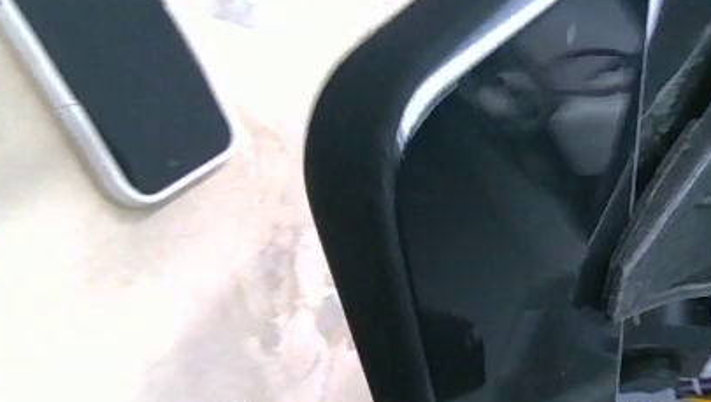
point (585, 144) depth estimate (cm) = 12.6
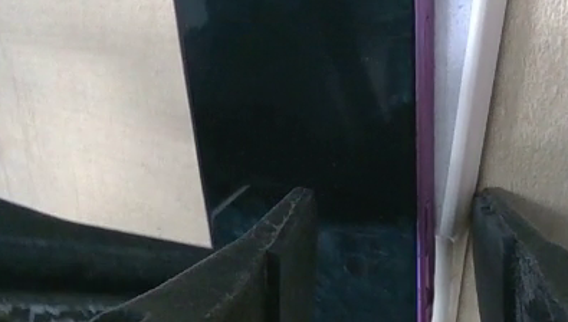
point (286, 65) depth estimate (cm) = 15.5
